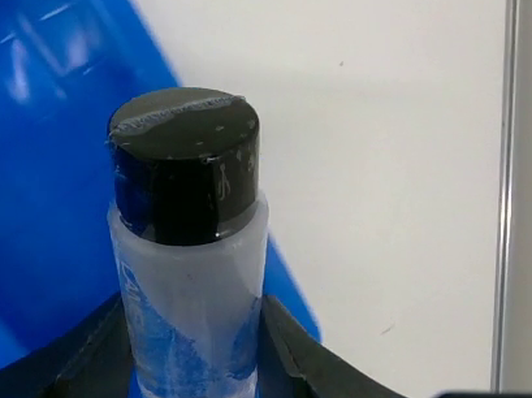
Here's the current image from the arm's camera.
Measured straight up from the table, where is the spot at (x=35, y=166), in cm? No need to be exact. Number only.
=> 0
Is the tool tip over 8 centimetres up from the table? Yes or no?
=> Yes
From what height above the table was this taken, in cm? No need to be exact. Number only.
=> 24
